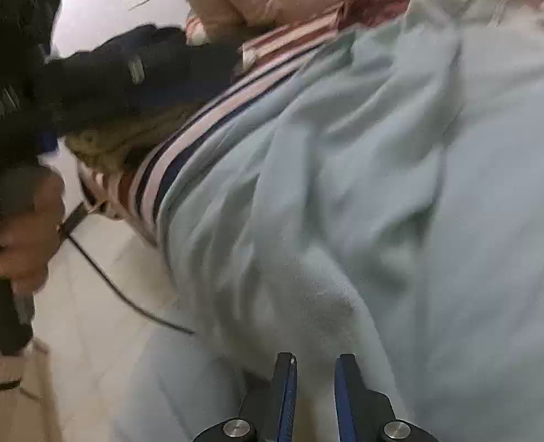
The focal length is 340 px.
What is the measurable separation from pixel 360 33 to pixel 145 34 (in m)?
0.331

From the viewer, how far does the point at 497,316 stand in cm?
9.3

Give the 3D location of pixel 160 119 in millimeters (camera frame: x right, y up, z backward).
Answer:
(-144, 133, -410)

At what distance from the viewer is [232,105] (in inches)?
14.97

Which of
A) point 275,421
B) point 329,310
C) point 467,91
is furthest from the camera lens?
point 467,91

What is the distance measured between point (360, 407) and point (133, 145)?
0.412m

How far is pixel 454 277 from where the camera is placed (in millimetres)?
111

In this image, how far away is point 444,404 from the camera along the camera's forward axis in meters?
0.091

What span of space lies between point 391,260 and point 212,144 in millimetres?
207

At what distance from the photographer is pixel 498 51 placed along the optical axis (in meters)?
0.222

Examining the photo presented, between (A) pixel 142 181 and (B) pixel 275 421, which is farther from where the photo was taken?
(A) pixel 142 181

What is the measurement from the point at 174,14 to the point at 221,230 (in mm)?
2572

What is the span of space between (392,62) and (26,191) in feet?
0.874

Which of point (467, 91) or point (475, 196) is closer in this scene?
point (475, 196)

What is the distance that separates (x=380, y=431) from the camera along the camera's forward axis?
7.0 cm

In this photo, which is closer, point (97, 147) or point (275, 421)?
point (275, 421)

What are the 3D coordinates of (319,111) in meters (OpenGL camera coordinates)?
(0.028, 0.069, -0.204)

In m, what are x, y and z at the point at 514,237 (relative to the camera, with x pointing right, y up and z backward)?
(0.091, -0.003, -0.106)

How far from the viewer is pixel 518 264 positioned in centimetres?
9.8

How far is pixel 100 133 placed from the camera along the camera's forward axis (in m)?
0.383

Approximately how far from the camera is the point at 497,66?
197 millimetres

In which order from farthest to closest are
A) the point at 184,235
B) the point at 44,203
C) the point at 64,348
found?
the point at 64,348 → the point at 184,235 → the point at 44,203

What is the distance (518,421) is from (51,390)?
4.858 ft
